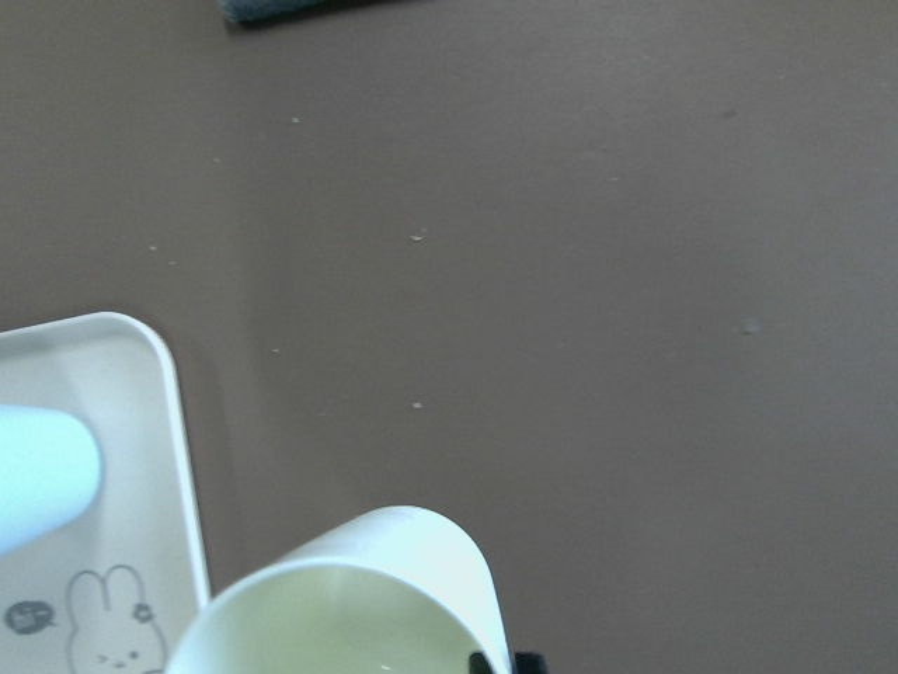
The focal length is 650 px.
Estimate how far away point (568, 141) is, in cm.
29.1
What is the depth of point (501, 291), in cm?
29.2
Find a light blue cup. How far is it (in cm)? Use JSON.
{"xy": [51, 462], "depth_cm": 28.0}
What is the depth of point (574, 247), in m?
0.29
